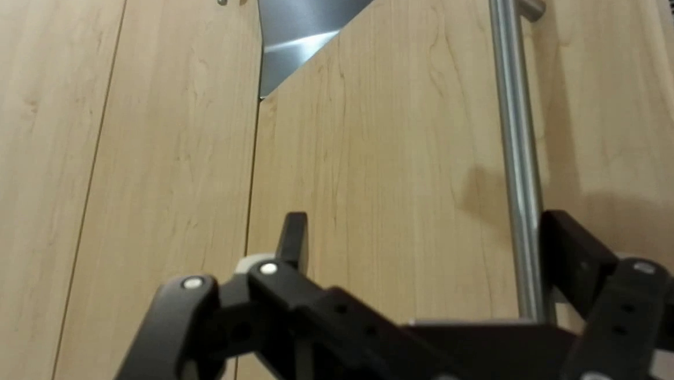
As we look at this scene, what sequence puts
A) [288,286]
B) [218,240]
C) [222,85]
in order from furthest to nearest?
1. [222,85]
2. [218,240]
3. [288,286]

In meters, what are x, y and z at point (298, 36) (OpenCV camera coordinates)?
(-0.043, -0.172, 0.477)

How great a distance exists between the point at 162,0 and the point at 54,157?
10.49 inches

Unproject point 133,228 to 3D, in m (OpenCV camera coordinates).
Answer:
(-0.242, 0.045, 0.511)

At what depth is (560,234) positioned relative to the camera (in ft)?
0.468

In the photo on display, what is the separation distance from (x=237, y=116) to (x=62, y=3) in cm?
44.8

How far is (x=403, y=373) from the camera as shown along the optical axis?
2.82 inches

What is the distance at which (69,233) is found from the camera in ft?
1.806

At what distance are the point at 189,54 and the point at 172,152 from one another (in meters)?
0.133

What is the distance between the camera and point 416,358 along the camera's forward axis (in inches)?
2.94

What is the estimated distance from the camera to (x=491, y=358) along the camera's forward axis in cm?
8.6

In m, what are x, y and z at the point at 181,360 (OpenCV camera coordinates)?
(-0.030, 0.033, 0.084)

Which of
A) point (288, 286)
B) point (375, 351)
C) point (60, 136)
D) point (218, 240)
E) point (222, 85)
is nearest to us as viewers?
point (375, 351)

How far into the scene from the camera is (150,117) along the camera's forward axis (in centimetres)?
54.7

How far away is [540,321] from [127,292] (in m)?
0.473

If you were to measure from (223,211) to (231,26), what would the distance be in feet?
0.778

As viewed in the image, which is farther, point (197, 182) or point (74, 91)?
point (74, 91)

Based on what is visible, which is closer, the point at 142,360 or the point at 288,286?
the point at 142,360

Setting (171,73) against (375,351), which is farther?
(171,73)

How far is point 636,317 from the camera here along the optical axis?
8.8cm

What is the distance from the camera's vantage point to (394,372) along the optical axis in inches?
2.82

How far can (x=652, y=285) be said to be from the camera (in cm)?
10.7

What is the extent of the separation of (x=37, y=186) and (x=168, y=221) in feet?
0.817
